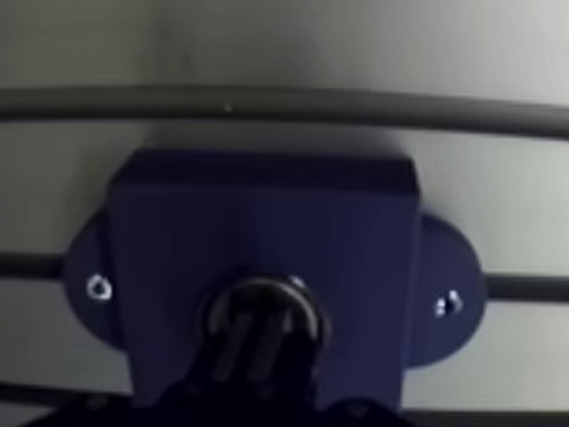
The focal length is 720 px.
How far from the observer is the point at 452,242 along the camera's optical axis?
186mm

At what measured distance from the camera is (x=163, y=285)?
0.592 feet

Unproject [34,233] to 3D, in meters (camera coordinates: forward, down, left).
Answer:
(0.207, 0.005, 0.075)

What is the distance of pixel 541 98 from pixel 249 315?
92mm

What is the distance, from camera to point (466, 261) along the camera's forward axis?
0.187m

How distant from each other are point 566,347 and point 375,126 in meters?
0.091

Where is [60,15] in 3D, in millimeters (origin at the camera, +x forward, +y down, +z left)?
(180, -52, 60)

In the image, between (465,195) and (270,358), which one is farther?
(465,195)

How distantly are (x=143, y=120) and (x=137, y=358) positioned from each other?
0.064 m

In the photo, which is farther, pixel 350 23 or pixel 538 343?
pixel 538 343

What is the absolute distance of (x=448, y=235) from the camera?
0.610 ft

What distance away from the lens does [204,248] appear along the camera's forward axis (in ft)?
0.576

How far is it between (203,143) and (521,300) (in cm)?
10.2

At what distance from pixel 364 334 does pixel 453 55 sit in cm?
7.4

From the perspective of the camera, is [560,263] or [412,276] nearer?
[412,276]

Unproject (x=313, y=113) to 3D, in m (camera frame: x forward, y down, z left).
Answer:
(0.190, -0.027, -0.007)

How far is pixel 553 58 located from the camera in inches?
6.72

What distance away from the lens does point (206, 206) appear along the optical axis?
0.562ft

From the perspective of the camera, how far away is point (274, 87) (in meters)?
0.184

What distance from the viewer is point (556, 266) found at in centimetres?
19.4

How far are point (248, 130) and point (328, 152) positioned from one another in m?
0.022

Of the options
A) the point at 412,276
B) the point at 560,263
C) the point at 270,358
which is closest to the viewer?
the point at 270,358

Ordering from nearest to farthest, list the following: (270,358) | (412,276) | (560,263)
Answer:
(270,358) < (412,276) < (560,263)
